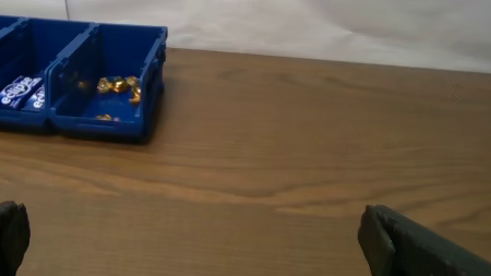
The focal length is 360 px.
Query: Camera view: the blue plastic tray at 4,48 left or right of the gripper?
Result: left
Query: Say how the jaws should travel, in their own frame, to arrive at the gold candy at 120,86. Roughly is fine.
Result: Measured from the fingertips in the end effector's frame, the gold candy at 120,86 lies 11 cm left, 14 cm down and 34 cm forward.
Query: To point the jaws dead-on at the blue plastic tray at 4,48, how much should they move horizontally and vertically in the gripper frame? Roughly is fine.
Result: It's 24 cm left and 8 cm down in the gripper's frame.
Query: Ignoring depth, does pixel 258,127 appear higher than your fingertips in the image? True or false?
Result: True.
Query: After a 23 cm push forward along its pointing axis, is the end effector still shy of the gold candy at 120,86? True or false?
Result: true
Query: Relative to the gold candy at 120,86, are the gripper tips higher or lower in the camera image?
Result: In the camera image, the gripper tips appear lower than the gold candy at 120,86.
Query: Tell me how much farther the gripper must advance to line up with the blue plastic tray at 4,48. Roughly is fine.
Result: It's 33 cm.
